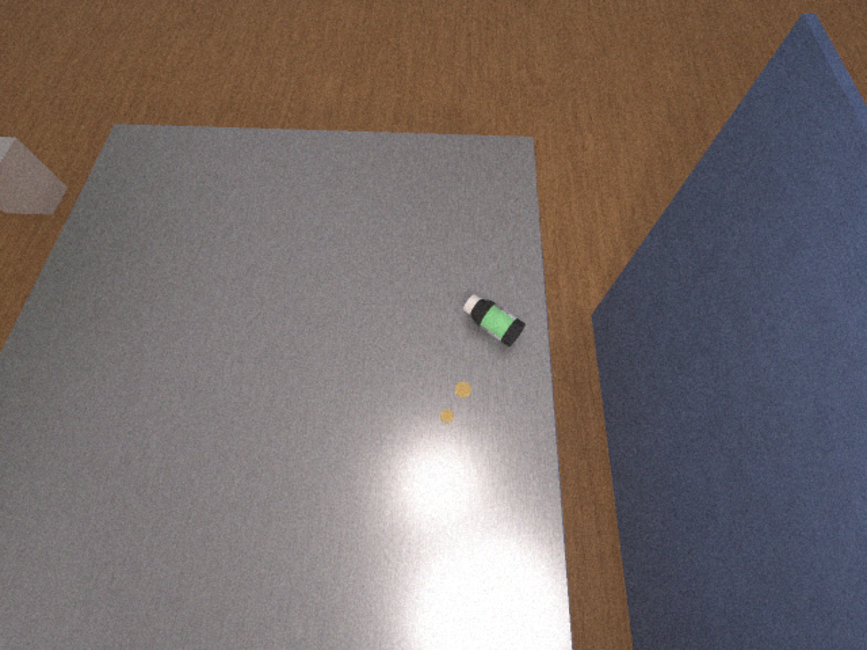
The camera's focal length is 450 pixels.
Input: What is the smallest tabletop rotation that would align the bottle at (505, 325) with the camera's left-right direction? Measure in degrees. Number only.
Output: 39
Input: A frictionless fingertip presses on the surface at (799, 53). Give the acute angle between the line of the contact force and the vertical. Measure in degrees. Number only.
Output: 90
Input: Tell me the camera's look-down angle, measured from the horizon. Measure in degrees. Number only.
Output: 64
